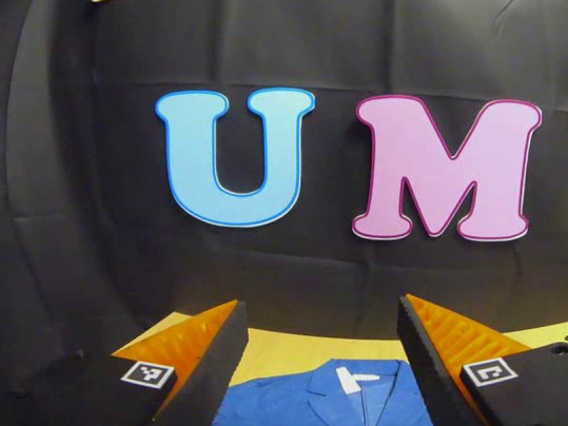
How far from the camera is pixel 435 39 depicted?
0.493m

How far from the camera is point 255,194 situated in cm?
66.3

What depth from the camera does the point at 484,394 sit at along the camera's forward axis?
0.060 meters

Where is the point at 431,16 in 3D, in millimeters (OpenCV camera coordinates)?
(270, -407, 480)

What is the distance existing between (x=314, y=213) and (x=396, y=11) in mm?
477

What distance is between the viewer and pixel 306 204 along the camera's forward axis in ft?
2.152

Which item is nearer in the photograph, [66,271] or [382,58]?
[382,58]

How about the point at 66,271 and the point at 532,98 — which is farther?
the point at 66,271

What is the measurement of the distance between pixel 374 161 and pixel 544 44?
0.445 m

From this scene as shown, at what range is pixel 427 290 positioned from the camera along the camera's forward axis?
0.664 meters

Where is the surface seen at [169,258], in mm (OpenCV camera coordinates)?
(-277, 132, 779)

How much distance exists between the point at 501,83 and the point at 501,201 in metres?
0.259

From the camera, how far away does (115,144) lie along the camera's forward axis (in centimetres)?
70.7

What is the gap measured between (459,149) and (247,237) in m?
0.469

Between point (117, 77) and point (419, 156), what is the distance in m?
0.682

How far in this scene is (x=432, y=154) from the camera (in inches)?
22.10

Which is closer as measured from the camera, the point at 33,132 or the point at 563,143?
the point at 563,143

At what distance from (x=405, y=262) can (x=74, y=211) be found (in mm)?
802

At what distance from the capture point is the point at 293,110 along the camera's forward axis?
598 mm

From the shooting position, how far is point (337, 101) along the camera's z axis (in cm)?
58.3

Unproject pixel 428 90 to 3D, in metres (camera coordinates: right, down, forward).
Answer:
(0.260, -0.246, 0.529)
